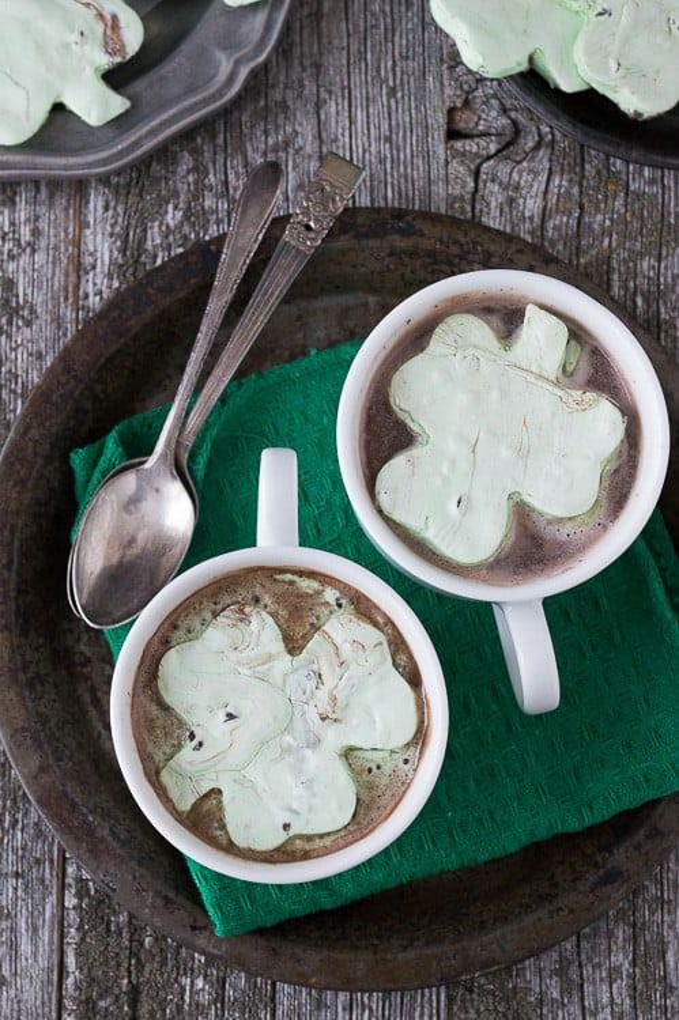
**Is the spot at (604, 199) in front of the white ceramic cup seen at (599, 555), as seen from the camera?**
no

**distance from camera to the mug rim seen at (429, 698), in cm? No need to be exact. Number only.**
46

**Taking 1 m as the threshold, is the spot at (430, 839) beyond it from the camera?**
no

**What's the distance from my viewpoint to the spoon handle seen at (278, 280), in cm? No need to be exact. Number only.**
51

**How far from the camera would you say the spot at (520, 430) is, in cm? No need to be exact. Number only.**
46

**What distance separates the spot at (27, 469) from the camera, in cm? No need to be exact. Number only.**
50

